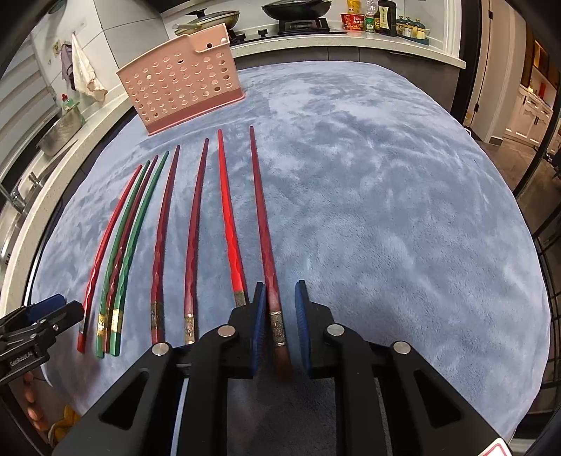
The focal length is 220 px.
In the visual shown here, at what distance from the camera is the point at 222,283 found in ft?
0.449

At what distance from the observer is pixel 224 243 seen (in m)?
0.153

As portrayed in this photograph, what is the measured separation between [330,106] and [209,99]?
0.636 ft

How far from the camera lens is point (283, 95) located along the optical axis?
0.269m

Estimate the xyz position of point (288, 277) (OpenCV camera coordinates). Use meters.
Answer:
(0.004, 0.025, 0.131)

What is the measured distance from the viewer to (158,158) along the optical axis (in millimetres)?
241

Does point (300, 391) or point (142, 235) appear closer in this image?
point (300, 391)

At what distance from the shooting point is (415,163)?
160mm

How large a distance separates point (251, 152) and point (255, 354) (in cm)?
18.4

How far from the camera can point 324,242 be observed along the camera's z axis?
0.139 m

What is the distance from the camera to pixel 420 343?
93 millimetres

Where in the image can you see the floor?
(540,175)

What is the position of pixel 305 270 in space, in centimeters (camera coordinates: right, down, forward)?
(1.4, 2.1, 13.1)

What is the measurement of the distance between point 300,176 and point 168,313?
0.479ft

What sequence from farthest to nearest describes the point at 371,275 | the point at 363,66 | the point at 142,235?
the point at 363,66 > the point at 142,235 > the point at 371,275

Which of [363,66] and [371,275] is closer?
[371,275]

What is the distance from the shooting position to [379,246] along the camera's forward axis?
130mm

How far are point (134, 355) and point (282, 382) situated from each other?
0.110 meters
